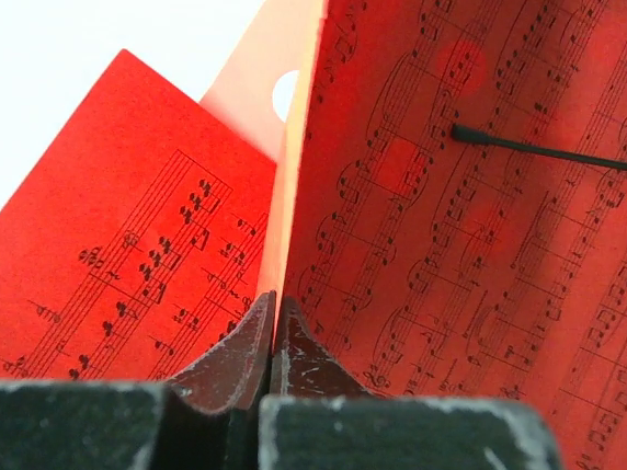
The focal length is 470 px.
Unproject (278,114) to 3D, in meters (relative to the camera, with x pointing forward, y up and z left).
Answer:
(0.171, 0.043, 0.012)

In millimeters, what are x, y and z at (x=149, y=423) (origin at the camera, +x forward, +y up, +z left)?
(32, -13, 12)

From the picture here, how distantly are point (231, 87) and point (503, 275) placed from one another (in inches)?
4.94

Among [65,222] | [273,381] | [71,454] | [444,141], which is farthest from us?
[444,141]

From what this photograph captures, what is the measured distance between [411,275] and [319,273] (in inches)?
1.43

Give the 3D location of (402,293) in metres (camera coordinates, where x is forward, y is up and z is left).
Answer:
(0.179, -0.022, -0.034)

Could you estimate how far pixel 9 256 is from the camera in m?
0.156

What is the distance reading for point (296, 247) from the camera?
0.545 feet

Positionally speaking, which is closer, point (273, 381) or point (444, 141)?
point (273, 381)

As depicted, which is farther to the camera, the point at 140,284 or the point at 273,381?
the point at 140,284

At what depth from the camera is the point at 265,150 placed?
17.1 centimetres

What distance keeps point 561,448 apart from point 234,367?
16.7 centimetres

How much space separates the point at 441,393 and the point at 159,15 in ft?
0.756

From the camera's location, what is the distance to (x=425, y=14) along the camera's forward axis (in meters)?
0.174

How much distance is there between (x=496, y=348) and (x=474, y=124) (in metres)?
0.088

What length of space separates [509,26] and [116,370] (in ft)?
0.630

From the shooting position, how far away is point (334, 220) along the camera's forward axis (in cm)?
17.0

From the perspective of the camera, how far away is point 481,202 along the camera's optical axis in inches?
7.23

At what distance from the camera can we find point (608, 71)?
18.5cm

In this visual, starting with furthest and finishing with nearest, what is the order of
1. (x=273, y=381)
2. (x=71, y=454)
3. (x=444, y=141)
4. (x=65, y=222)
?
(x=444, y=141) → (x=65, y=222) → (x=273, y=381) → (x=71, y=454)

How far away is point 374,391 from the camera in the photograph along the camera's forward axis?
6.94 inches

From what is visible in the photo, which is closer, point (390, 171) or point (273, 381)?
point (273, 381)

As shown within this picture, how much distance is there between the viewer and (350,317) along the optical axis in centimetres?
17.4
